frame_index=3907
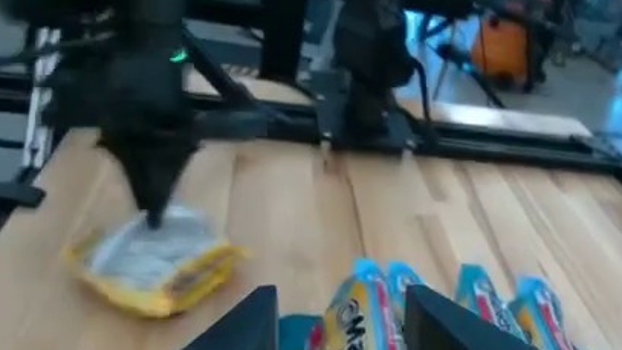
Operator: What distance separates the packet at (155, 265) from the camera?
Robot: Roughly 377 mm.
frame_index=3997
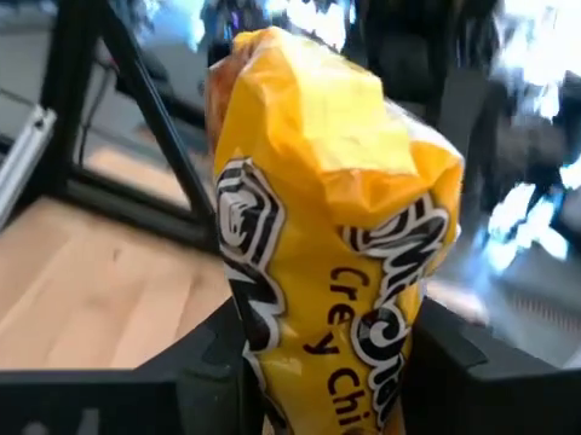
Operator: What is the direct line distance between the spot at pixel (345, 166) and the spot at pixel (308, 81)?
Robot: About 19 mm, straight-line.
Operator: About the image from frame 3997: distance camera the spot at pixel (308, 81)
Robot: The spot at pixel (308, 81) sits about 70 mm away.
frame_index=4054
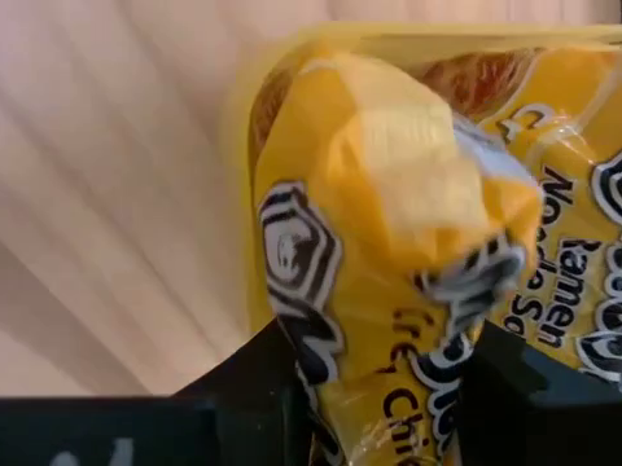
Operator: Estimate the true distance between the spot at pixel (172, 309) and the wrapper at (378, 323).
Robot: They're about 104 mm apart.
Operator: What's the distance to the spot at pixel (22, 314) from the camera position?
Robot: Looks like 132 mm.
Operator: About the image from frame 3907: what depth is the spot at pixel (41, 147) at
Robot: Estimated at 516 mm.
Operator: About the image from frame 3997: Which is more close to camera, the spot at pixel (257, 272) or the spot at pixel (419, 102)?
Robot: The spot at pixel (257, 272) is closest.
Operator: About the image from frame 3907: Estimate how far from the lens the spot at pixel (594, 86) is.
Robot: It's roughly 3532 mm from the lens.
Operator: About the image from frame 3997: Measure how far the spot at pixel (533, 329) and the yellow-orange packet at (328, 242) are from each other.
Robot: About 3450 mm apart.
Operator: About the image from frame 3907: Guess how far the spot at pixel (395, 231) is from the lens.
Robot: 511 mm from the camera.
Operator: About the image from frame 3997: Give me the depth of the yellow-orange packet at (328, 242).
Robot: 64 mm.
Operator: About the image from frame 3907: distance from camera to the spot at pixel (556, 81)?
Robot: I'd say 3475 mm.
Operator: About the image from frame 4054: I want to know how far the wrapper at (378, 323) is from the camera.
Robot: The camera is 64 mm from the wrapper at (378, 323).
